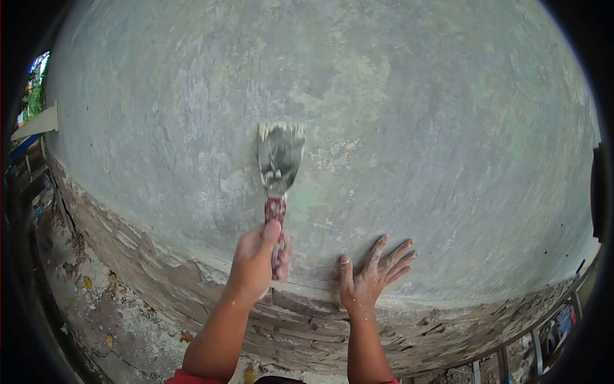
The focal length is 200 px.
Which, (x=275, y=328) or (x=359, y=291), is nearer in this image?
(x=359, y=291)

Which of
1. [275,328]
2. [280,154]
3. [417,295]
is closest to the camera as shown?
[280,154]

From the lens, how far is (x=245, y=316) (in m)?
0.219

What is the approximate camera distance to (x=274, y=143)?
0.239 metres

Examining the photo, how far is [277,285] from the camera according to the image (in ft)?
1.228

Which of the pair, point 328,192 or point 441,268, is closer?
point 328,192

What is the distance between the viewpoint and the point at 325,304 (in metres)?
0.373

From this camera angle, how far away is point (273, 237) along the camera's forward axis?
228 mm

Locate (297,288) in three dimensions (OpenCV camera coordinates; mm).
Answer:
(-21, 204, 384)

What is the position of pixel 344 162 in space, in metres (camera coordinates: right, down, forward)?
(0.048, -0.039, 0.248)

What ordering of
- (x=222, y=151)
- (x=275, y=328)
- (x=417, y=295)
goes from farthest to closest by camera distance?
(x=275, y=328)
(x=417, y=295)
(x=222, y=151)

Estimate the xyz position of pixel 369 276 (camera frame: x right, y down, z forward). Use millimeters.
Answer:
(103, 139, 294)

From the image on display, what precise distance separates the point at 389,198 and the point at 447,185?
0.307ft

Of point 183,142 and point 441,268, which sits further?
point 441,268

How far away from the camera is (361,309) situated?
284 mm

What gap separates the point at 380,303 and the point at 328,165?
0.331 metres

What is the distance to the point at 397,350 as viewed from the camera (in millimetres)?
548

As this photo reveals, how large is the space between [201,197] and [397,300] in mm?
471

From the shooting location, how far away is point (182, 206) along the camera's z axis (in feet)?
1.135

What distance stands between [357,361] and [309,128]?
1.300 feet

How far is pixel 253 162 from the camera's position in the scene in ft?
0.886

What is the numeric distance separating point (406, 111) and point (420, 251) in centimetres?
23.5

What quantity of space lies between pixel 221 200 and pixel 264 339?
61.9 cm
